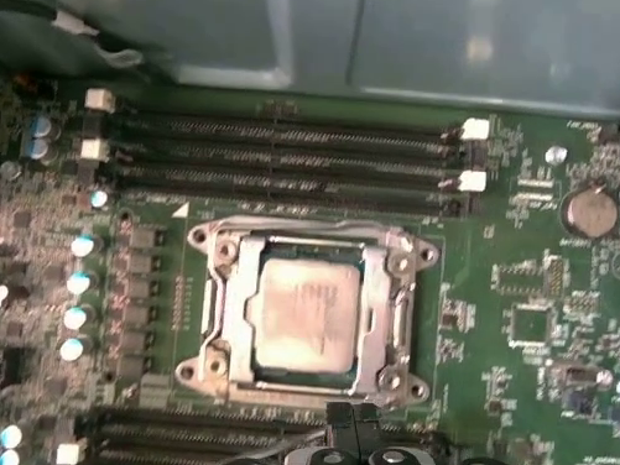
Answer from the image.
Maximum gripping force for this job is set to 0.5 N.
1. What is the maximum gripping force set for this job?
0.5 N
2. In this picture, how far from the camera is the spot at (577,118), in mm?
204 millimetres
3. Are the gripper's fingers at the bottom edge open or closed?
Closed
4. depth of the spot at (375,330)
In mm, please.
193 millimetres
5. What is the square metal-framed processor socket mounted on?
A green circuit board
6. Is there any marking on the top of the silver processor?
Yes, there is faint, blurry lettering on its shiny metal surface.
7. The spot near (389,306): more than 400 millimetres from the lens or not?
no
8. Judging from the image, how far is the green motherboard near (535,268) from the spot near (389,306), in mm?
64 millimetres
